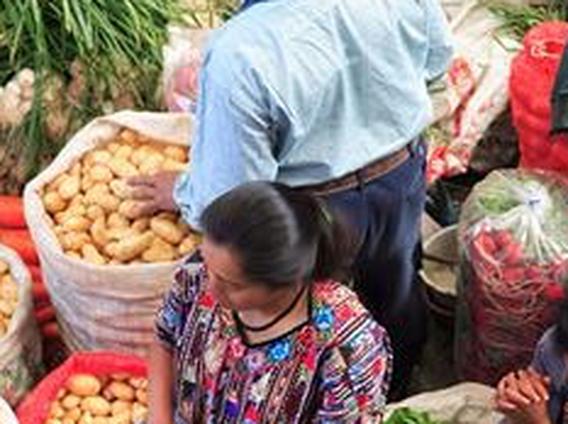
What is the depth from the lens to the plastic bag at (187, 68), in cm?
414.1
